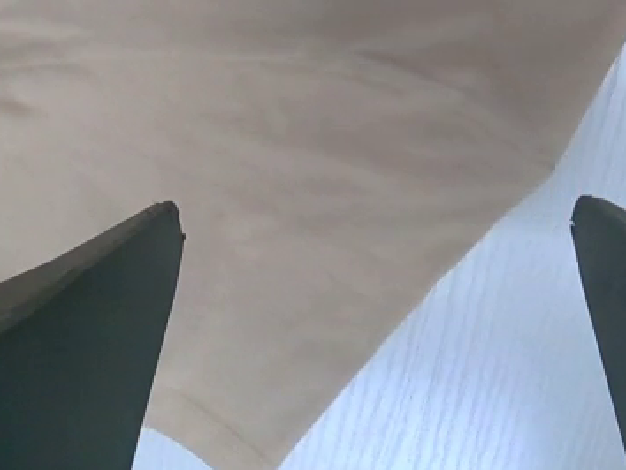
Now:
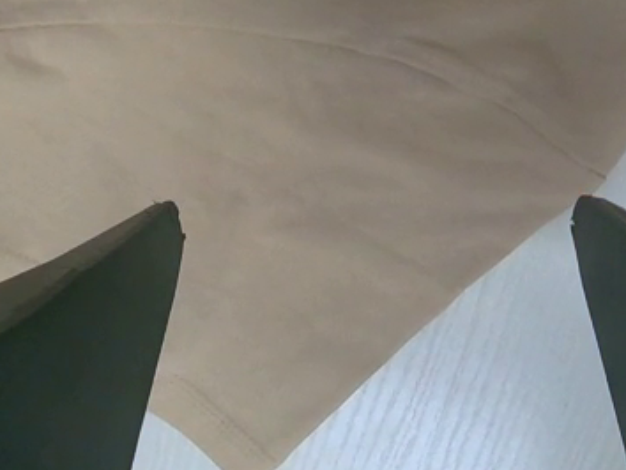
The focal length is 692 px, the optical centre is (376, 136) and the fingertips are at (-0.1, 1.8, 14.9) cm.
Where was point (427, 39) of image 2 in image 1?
[380, 53]
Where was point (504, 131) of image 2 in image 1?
[459, 132]
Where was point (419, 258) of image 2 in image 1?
[392, 258]
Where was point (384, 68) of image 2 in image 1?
[344, 82]
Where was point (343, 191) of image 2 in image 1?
[316, 201]
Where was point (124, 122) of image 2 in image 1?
[106, 153]
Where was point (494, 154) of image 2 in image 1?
[451, 154]
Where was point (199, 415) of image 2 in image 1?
[197, 426]
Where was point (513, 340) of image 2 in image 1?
[486, 328]
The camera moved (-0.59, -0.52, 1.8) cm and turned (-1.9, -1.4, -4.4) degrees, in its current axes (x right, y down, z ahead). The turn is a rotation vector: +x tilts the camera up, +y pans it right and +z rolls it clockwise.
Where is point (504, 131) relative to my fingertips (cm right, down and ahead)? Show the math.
Match in image 1: (459, 132)
Lens distortion: small
Without the rotation = (459, 132) rotated by (1.9, 1.4, 4.4) degrees = (477, 116)
Parallax in x = 477 − 504 = -27 px
Pixels from centre = 477 − 376 = 101 px
Depth = (focal length × move right − pixels from centre × move ahead) / parallax = (692 × (-0.59) − 101 × 1.8) / (-27) = (-408.28 − 181.8) / (-27) = -590.08 / (-27) = 21.9 cm
Right of the camera = (x − centre x) × depth / focal length = (504 − 376) × 21.9 / 692 = 4.1 cm
Down from the camera = (y − centre y) × depth / focal length = (131 − 136) × 21.9 / 692 = -0.2 cm
From the fingertips = (right, down, depth) − fingertips = (4.1, -0.2, 21.9) − (-0.1, 1.8, 14.9) = (4.2, -2.0, 7.0) cm
Between the fingers? no
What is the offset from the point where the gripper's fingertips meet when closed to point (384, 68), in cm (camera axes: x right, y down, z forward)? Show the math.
Match in image 1: (344, 82)
Lens distortion: small
Without the rotation = (344, 82) rotated by (1.9, 1.4, 4.4) degrees = (366, 57)
Parallax in x = 366 − 384 = -18 px
Pixels from centre = 366 − 376 = -10 px
Depth = (focal length × move right − pixels from centre × move ahead) / parallax = (692 × (-0.59) − (-10) × 1.8) / (-18) = (-408.28 − (-18)) / (-18) = -390.28 / (-18) = 21.7 cm
Right of the camera = (x − centre x) × depth / focal length = (384 − 376) × 21.7 / 692 = 0.3 cm
Down from the camera = (y − centre y) × depth / focal length = (68 − 136) × 21.7 / 692 = -2.1 cm
From the fingertips = (right, down, depth) − fingertips = (0.3, -2.1, 21.7) − (-0.1, 1.8, 14.9) = (0.4, -3.9, 6.8) cm
Between the fingers? no
